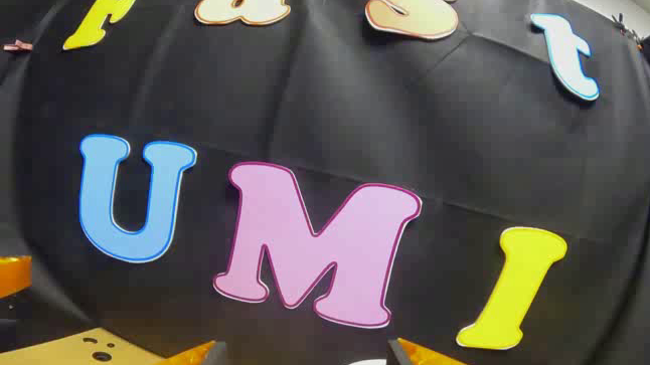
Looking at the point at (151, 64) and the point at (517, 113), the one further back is the point at (151, 64).
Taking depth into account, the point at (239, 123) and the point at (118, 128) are 34.2 centimeters apart.
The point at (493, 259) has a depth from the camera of 57.4 centimeters.
